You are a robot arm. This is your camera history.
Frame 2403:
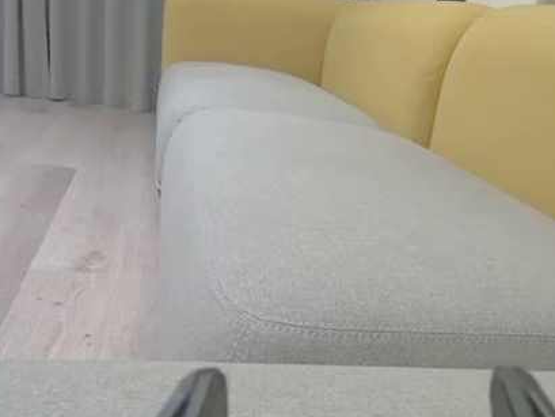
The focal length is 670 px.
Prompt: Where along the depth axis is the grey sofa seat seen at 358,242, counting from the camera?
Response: around 0.66 metres

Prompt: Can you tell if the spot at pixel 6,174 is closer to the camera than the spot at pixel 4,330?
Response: no

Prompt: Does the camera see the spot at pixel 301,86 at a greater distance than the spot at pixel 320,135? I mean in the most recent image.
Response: yes

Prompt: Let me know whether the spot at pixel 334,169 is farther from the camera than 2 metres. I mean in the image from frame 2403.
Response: no

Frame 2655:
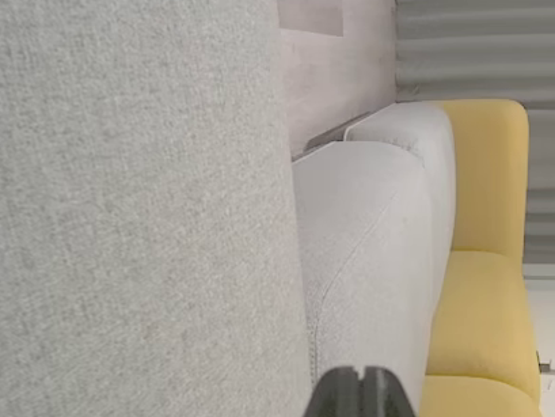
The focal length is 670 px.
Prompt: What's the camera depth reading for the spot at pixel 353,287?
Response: around 0.74 metres

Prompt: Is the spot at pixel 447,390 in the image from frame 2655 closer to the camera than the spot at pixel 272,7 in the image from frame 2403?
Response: yes

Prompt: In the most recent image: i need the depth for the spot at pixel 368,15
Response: around 2.80 metres

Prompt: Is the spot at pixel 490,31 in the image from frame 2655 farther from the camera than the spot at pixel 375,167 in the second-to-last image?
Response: yes

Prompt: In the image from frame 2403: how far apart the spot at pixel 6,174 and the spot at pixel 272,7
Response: around 1.20 metres

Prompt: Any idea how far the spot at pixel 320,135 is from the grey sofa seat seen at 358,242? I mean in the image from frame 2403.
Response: around 0.62 metres

